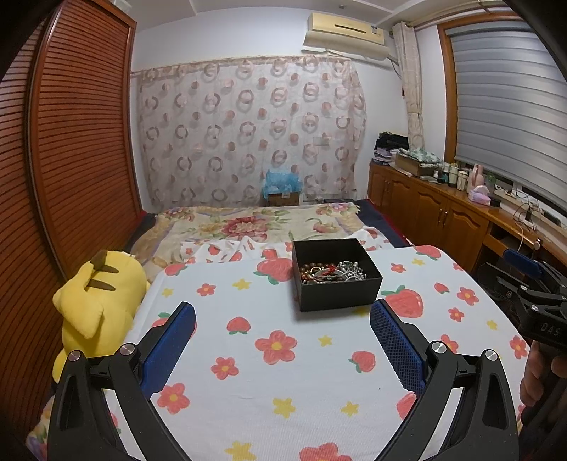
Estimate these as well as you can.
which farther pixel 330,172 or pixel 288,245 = Pixel 330,172.
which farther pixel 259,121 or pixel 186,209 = Pixel 259,121.
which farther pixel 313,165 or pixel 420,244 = Pixel 313,165.
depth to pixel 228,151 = 1.95 m.
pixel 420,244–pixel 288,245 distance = 1.22 m.
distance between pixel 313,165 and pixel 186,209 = 1.34 m.
